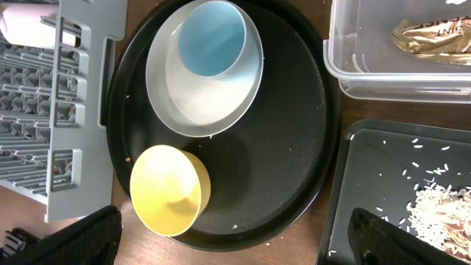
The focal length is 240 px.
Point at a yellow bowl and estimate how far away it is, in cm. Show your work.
Pixel: (168, 189)
Edges: (148, 228), (187, 151)
Apparent size = sqrt((187 - 148)^2 + (228 - 151)^2) = 86 px
Physical size ≈ 12.1 cm
Distance = focal length * physical size / apparent size = 240 * 12.1 / 86 = 33.8 cm
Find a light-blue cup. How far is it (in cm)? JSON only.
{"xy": [213, 37], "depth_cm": 27.2}
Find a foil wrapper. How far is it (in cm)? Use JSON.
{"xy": [431, 37], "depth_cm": 21.9}
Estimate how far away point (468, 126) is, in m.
0.226
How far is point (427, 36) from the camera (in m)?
0.220
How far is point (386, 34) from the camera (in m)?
0.254
